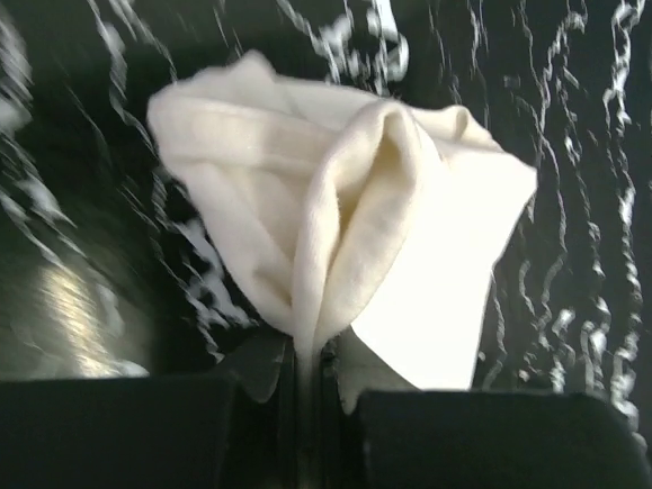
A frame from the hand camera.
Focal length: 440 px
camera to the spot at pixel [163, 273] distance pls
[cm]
22.2 centimeters.
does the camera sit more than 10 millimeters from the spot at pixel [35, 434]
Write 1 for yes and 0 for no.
1
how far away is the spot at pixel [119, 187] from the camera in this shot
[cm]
20.8 centimeters.
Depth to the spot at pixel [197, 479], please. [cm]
4.2 centimeters.
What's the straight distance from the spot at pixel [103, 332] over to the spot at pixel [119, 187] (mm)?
73 millimeters.
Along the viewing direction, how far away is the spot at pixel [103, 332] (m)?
0.216 meters.
